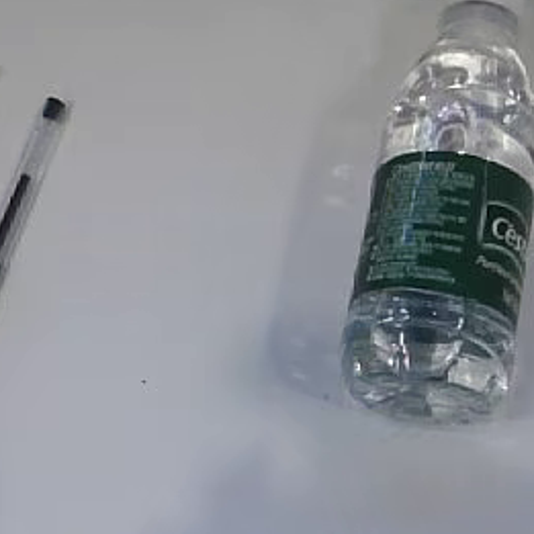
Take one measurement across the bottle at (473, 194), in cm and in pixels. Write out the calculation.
Real size ~ 5.7 cm
Opposite edges: (373, 182), (532, 202)
Size in pixels = sqrt((532 - 373)**2 + (202 - 182)**2) = 160 px
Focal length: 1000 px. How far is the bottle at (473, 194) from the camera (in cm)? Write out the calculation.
Distance = focal length * real size / size in pixels = 1000 * 5.7 / 160 = 35.6 cm
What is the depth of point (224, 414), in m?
0.40
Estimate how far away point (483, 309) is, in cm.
33.6
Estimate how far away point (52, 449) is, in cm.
40.7
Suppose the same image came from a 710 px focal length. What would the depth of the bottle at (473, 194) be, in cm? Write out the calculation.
Distance = focal length * real size / size in pixels = 710 * 5.7 / 160 = 25.3 cm
